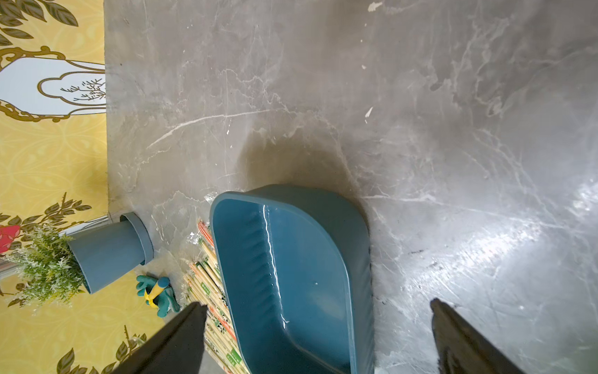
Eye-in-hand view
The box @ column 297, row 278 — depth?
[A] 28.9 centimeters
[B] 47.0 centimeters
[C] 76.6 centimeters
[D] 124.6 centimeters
A
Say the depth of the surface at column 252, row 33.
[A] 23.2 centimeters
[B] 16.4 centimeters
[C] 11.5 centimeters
A
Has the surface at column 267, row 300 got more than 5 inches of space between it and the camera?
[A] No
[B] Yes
B
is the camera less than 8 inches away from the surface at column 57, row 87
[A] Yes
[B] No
B
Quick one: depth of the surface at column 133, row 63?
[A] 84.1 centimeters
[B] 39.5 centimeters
B
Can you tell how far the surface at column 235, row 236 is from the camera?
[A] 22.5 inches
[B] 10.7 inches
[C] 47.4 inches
B
